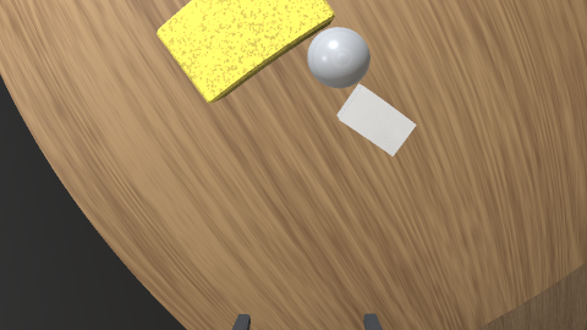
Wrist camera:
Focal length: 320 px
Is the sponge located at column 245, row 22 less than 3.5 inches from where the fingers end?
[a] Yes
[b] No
b
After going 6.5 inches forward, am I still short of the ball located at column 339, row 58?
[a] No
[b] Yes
a
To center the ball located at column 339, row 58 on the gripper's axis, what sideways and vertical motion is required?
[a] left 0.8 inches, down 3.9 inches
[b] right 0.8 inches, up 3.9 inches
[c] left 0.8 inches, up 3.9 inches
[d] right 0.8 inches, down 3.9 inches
b
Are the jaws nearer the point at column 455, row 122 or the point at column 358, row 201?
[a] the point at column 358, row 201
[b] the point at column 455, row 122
a
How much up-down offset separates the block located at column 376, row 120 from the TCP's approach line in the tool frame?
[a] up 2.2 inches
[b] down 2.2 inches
a
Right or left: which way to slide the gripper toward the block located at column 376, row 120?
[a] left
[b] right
b
